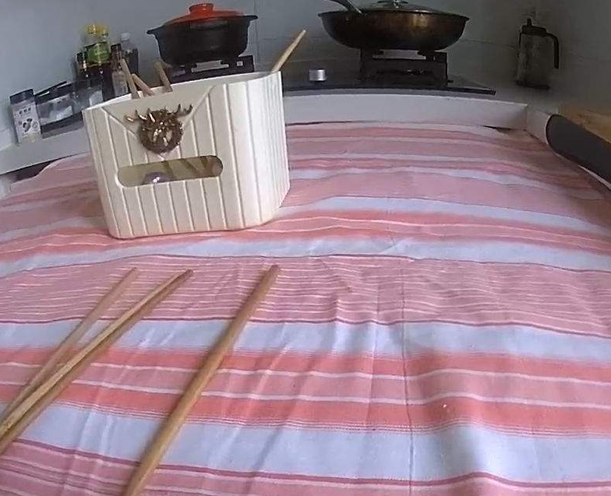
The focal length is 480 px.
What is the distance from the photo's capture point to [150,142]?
379 mm

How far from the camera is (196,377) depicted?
232 millimetres

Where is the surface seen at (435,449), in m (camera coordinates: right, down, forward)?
(0.054, 0.081, 0.178)

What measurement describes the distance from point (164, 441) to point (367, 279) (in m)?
0.17

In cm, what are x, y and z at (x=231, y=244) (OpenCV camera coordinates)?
(-5.8, -0.4, 37.8)

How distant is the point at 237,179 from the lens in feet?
1.28

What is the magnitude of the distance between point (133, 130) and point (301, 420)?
0.945 feet

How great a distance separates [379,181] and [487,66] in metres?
1.00

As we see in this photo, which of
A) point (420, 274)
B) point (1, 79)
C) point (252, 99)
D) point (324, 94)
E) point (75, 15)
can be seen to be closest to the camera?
point (420, 274)

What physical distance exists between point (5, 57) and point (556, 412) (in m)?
1.19

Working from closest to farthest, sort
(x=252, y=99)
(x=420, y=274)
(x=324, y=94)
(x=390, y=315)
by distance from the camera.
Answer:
(x=390, y=315)
(x=420, y=274)
(x=252, y=99)
(x=324, y=94)

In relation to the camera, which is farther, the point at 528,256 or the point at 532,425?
the point at 528,256

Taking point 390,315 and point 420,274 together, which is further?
point 420,274

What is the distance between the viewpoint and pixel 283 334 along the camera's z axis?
0.861ft

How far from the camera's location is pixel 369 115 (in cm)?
79.4

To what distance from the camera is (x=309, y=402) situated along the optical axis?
212 mm

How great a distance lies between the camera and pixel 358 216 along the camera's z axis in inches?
15.99

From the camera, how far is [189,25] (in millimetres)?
965

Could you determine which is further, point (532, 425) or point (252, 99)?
point (252, 99)

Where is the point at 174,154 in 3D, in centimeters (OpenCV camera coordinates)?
(-10.6, -8.1, 38.4)

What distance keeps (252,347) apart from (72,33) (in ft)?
4.29

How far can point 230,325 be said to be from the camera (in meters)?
0.27

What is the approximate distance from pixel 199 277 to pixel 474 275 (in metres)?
0.19
